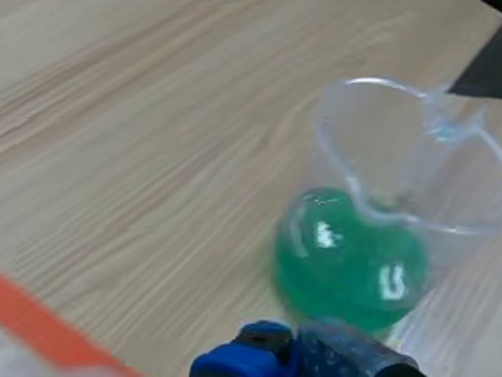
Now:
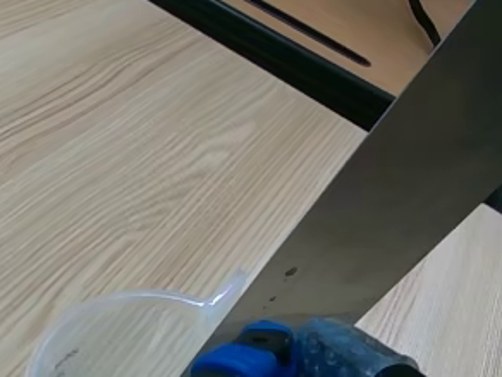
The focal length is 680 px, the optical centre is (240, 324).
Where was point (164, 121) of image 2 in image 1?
[339, 4]
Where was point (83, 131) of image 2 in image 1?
[274, 9]
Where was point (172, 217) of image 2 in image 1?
[353, 80]
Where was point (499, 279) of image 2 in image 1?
out of view
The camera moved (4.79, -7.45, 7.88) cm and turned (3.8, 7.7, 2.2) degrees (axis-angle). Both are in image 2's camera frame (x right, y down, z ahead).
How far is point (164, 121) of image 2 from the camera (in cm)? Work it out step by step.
Same point in image 1: (339, 4)
Lens distortion: small
Without the rotation = (339, 4) rotated by (-3.8, -7.7, -2.2) degrees = (234, 58)
Parallax in x = 234 − 164 = 70 px
Pixels from centre = 234 − 240 = -6 px
Depth = (focal length × move right − pixels from centre × move ahead) ÷ parallax = (680 × 4.79 − (-6) × 7.88) ÷ 70 = (3257.2 − (-47.28)) ÷ 70 = 3304.48 ÷ 70 = 47.2 cm
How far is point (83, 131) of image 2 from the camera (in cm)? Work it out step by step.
Same point in image 1: (274, 9)
Lens distortion: small
Without the rotation = (274, 9) rotated by (-3.8, -7.7, -2.2) degrees = (172, 62)
Parallax in x = 172 − 83 = 89 px
Pixels from centre = 172 − 240 = -68 px
Depth = (focal length × move right − pixels from centre × move ahead) ÷ parallax = (680 × 4.79 − (-68) × 7.88) ÷ 89 = (3257.2 − (-535.84)) ÷ 89 = 3793.04 ÷ 89 = 42.6 cm
